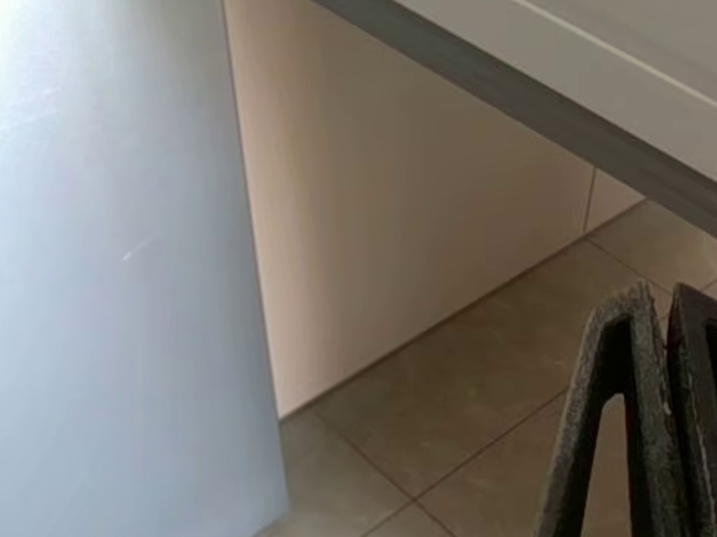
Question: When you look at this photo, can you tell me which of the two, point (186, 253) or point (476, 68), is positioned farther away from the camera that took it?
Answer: point (186, 253)

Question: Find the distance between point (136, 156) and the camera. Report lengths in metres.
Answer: 0.835 m

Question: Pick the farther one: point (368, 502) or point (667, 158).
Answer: point (368, 502)

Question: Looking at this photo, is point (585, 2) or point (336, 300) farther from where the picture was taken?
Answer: point (336, 300)

